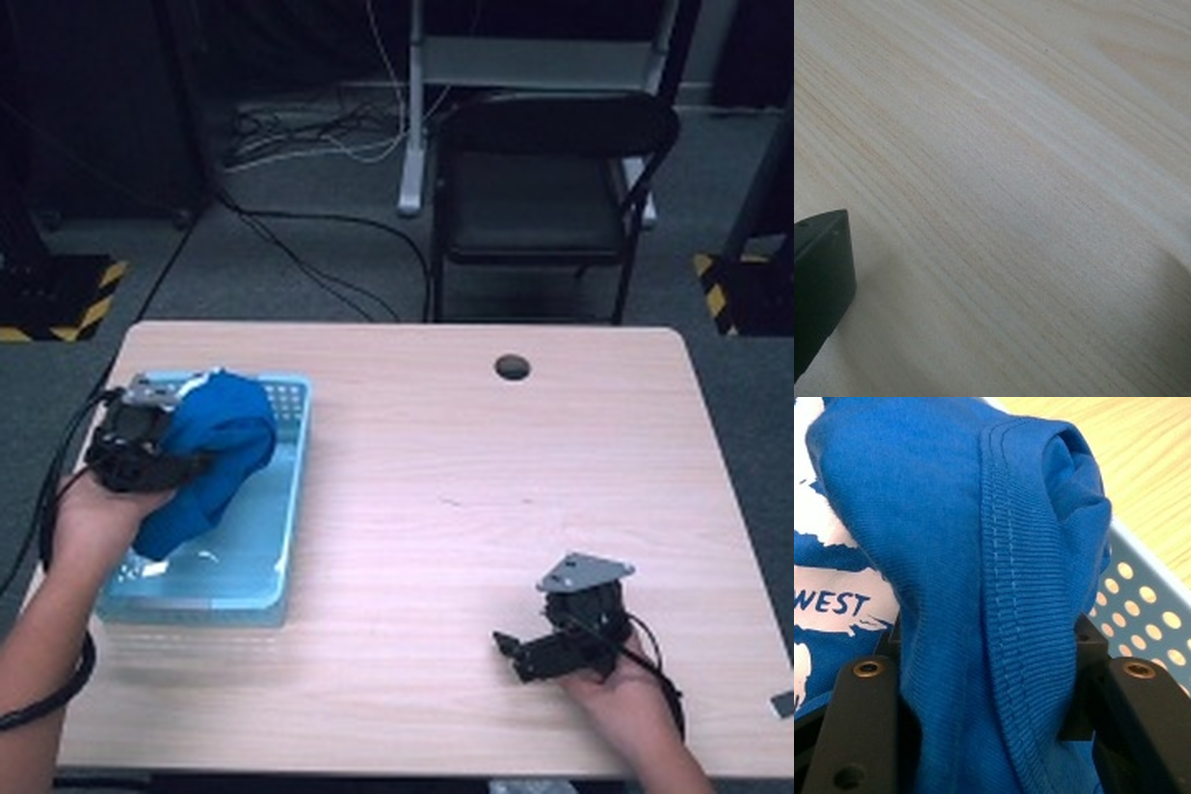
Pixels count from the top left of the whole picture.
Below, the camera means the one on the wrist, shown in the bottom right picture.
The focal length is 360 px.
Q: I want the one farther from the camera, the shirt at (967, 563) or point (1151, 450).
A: Point (1151, 450).
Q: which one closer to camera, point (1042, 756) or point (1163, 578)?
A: Point (1042, 756).
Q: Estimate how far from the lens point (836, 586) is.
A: Approx. 9.4 centimeters.
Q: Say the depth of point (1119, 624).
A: Approx. 20.7 centimeters.
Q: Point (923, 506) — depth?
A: Approx. 6.8 centimeters.
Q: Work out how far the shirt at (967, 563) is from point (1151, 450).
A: Approx. 30.6 centimeters.
